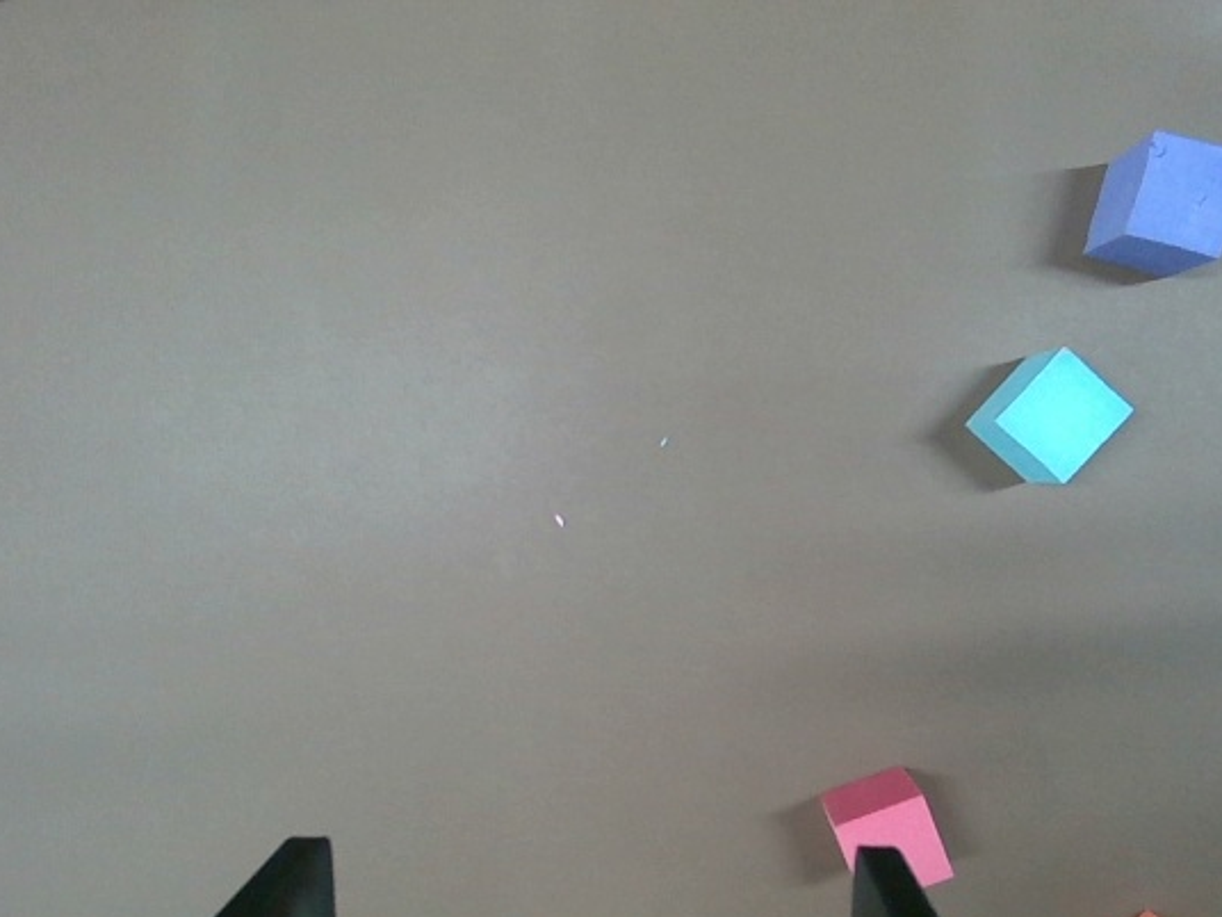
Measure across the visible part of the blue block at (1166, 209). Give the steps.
Real size ~ 8.1 cm
Endpoints: (1148, 271), (1188, 138)
Size in the image = sqrt((1188 - 1148)**2 + (271 - 138)**2) = 139 px
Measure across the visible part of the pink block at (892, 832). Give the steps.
Real size ~ 6.0 cm
Endpoints: (844, 852), (931, 817)
Size in the image = sqrt((931 - 844)**2 + (852 - 817)**2) = 94 px
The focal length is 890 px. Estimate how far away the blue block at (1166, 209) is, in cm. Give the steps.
Distance = focal length * real size / size in the image = 890 * 8.1 / 139 = 51.9 cm
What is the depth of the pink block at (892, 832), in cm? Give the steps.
Distance = focal length * real size / size in the image = 890 * 6.0 / 94 = 56.8 cm
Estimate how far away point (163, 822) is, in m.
0.64
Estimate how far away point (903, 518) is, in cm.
60.5
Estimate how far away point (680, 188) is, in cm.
58.6
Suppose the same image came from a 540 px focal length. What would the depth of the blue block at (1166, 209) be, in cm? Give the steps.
Distance = focal length * real size / size in the image = 540 * 8.1 / 139 = 31.5 cm
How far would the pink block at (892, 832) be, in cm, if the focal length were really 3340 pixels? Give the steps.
Distance = focal length * real size / size in the image = 3340 * 6.0 / 94 = 213.2 cm
